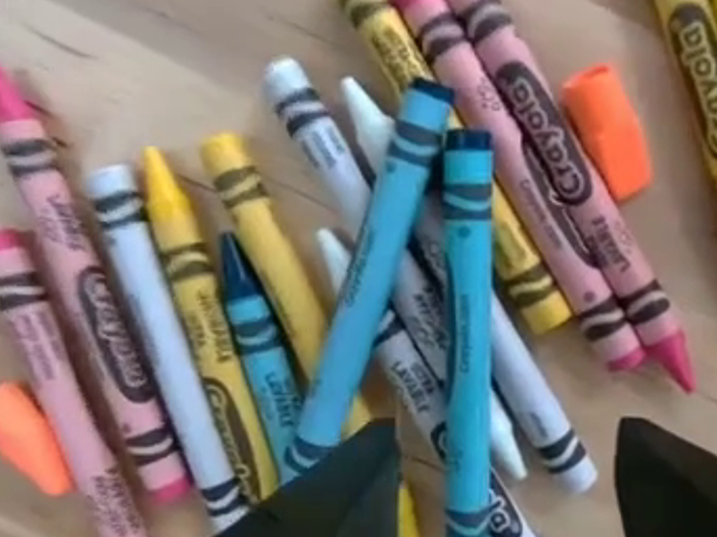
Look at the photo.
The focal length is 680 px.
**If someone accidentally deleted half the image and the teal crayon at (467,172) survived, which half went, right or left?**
left

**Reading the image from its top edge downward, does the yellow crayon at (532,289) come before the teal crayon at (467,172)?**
no

